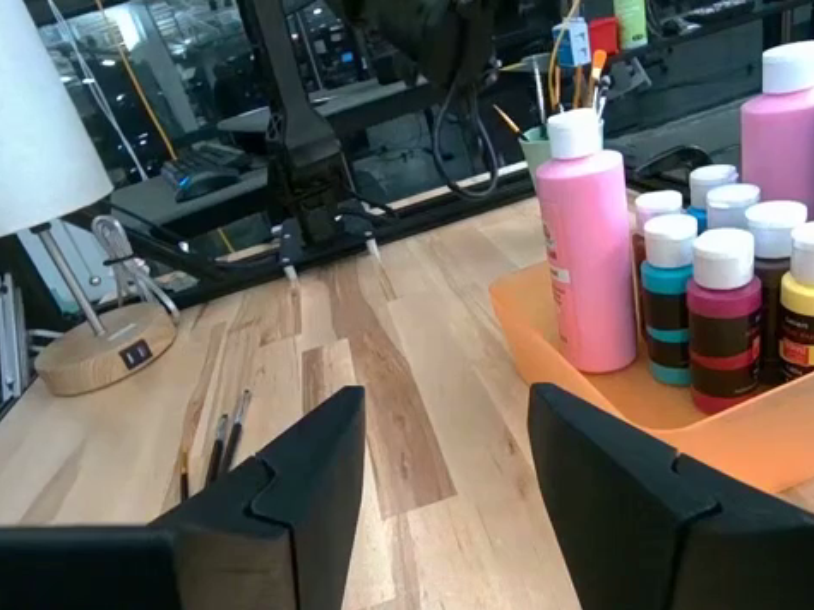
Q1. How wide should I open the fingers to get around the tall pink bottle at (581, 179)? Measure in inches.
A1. 1.8 in, roughly.

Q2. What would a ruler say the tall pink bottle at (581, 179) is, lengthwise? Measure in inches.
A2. Somewhere around 6.4 in.

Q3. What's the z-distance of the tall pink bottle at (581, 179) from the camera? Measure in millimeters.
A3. 305 mm, roughly.

